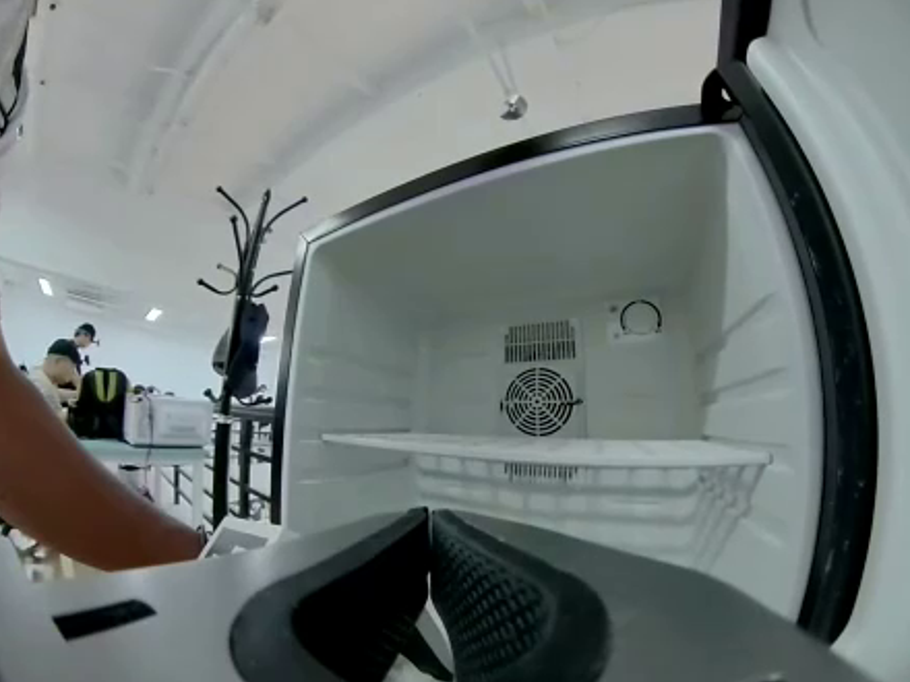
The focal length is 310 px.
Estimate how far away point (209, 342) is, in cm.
450.3
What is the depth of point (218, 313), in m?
4.49
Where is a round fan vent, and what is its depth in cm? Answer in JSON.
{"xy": [540, 401], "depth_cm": 35.9}
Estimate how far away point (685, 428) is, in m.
0.27
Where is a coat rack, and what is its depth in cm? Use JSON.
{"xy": [247, 290], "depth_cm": 91.8}
